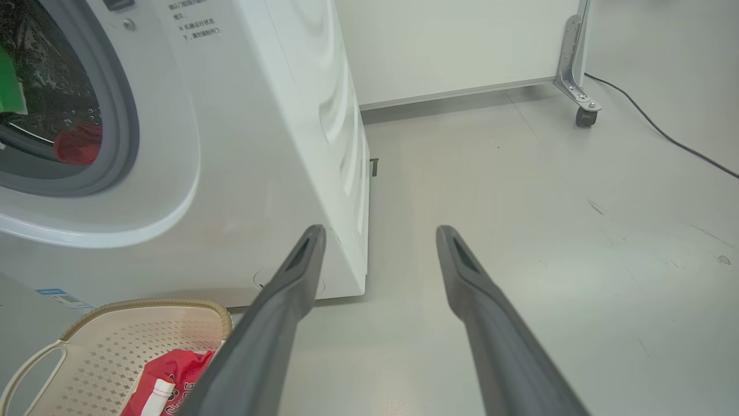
[INFO] farther of the castor at 583,116 and the surface at 199,92: the castor at 583,116
[INFO] the washing machine at 259,144 z distance from camera: 10.2 inches
[INFO] deeper of the surface at 581,329 and the surface at 165,98: the surface at 581,329
